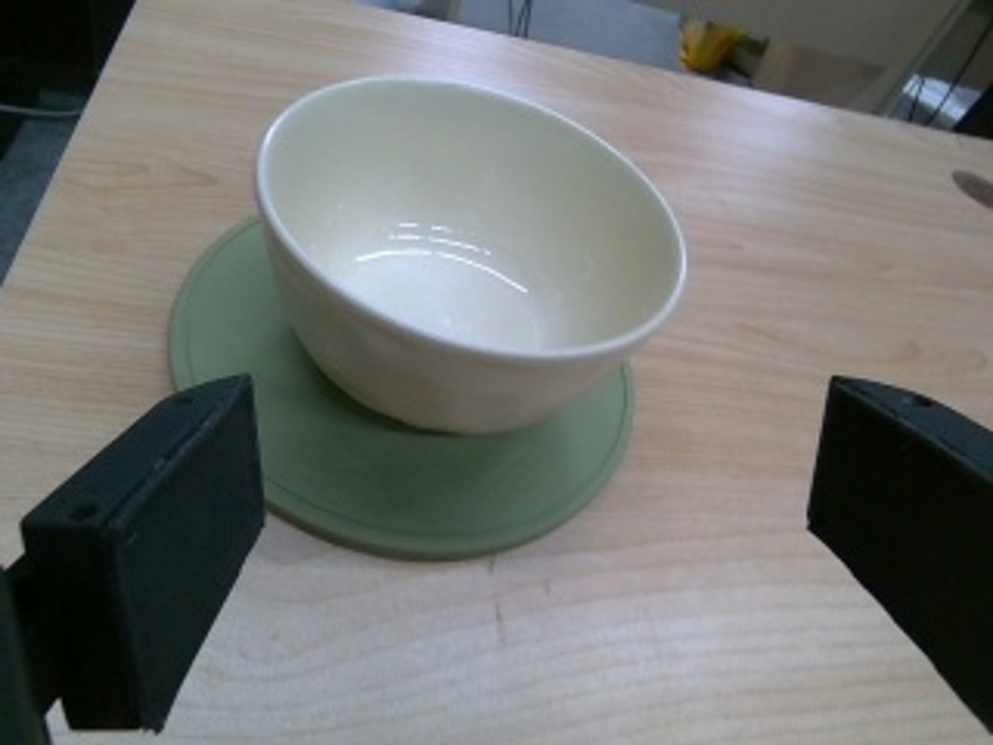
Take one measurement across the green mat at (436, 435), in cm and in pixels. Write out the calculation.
Real size ≈ 14.1 cm
Edges: (169, 331), (591, 496)
Apparent size = √((591 − 169)² + (496 − 331)²) = 453 px
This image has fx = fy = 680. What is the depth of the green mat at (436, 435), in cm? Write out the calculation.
Distance from the camera = focal length × real size ÷ apparent size = 680 × 14.1 ÷ 453 = 21.2 cm
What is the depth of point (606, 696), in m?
0.177
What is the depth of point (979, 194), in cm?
46.2
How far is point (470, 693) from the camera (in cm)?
16.8
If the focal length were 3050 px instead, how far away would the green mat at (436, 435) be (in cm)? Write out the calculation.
Distance from the camera = focal length × real size ÷ apparent size = 3050 × 14.1 ÷ 453 = 94.9 cm
